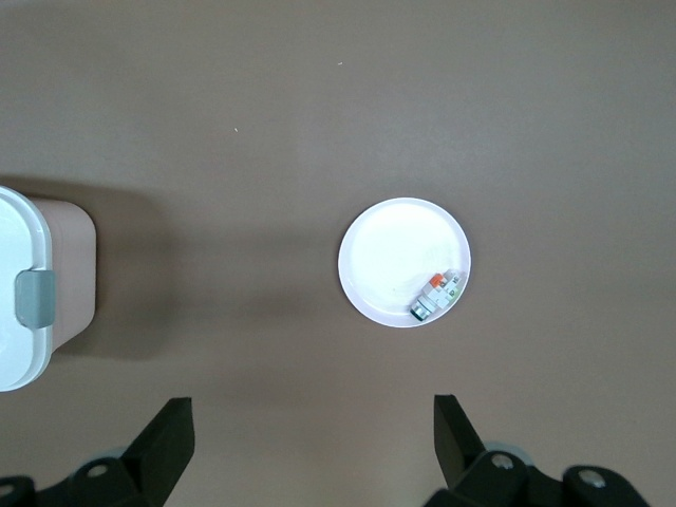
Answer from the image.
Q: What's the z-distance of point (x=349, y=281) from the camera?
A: 0.584 m
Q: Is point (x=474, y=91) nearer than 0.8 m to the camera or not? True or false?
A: true
